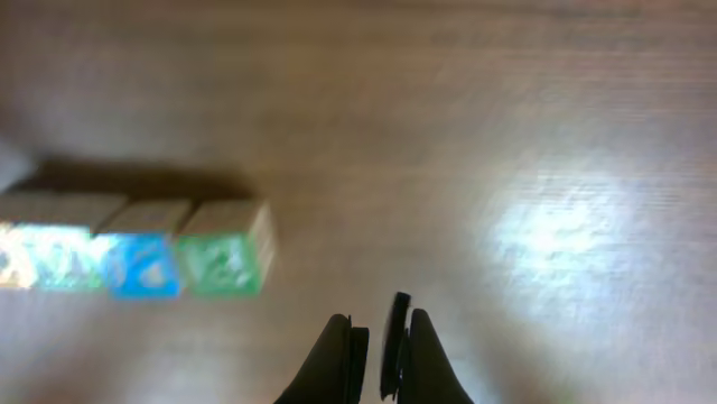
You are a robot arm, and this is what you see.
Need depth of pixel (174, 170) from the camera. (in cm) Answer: 16.1
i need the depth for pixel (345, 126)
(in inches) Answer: 6.0
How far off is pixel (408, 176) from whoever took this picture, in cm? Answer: 16.2
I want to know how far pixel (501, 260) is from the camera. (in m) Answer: 0.183
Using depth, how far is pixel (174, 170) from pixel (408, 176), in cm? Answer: 10.4
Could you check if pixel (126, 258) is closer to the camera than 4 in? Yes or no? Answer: no
